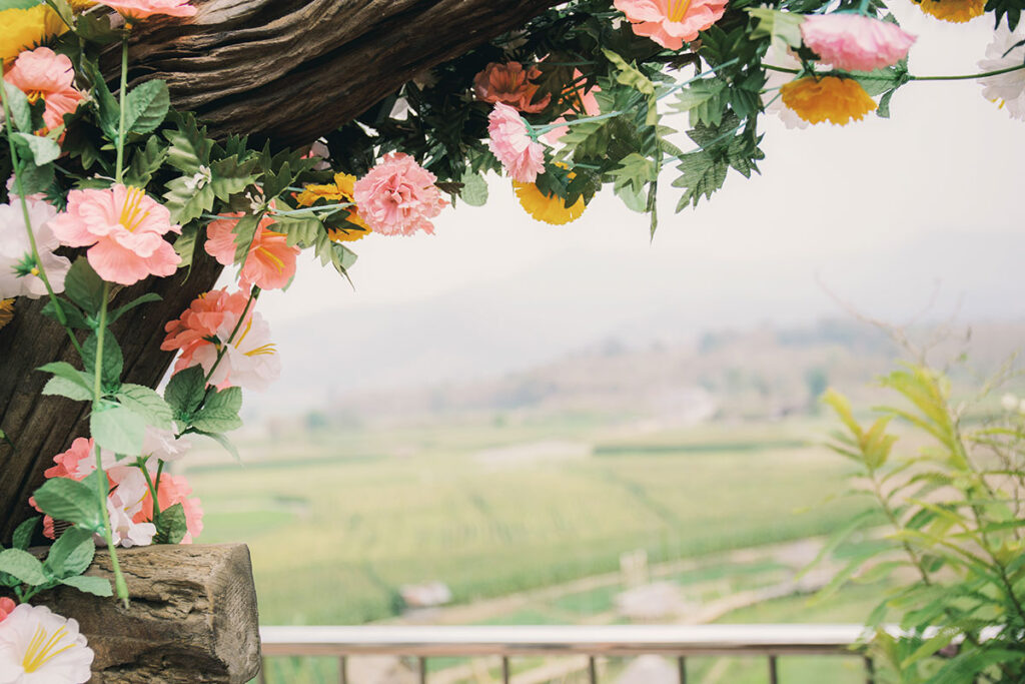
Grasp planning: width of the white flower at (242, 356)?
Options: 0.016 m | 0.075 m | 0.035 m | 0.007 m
0.075 m
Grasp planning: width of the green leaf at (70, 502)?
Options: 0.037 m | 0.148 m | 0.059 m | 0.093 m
0.037 m
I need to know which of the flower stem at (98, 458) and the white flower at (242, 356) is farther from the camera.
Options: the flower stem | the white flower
the white flower
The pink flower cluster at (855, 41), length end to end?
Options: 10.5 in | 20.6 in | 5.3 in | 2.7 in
2.7 in
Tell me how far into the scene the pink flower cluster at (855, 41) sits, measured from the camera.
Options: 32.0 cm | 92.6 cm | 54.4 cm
54.4 cm
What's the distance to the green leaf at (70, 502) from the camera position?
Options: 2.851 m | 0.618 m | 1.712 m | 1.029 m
0.618 m
